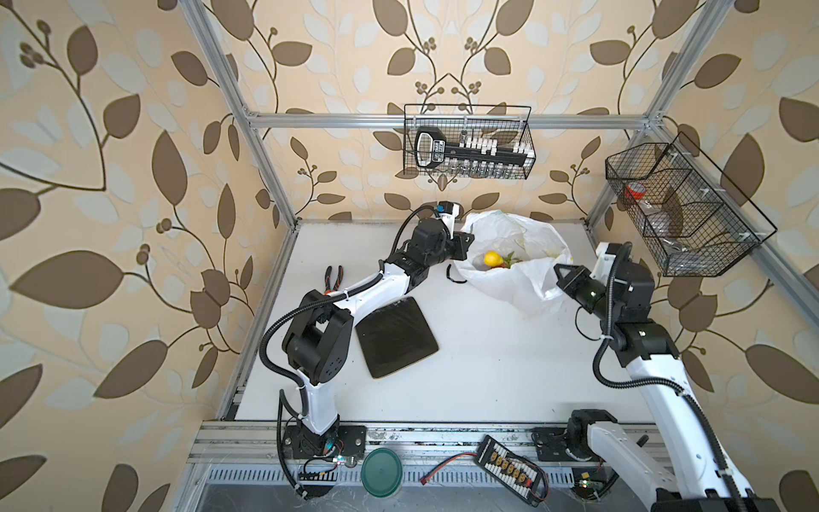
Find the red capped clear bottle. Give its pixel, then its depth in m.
(635, 190), 0.894 m
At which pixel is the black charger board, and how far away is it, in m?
(520, 477), 0.696 m
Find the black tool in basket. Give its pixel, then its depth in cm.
(432, 151), 86.7 cm
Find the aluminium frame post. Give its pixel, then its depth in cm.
(208, 34), 76.8 cm
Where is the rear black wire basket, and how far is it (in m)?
(501, 149), 0.837 m
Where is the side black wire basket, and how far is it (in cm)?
(693, 224), 74.8 cm
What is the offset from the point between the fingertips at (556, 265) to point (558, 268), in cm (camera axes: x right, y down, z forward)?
-0.3, 0.6, -1.6
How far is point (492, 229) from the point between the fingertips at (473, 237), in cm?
8.9
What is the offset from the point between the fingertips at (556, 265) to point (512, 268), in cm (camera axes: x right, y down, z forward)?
-7.6, 1.2, 9.7
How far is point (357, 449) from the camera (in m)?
0.74
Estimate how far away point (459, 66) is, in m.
0.84
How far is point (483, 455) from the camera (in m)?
0.72
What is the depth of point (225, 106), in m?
0.89
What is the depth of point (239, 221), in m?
0.94
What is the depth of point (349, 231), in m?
1.23
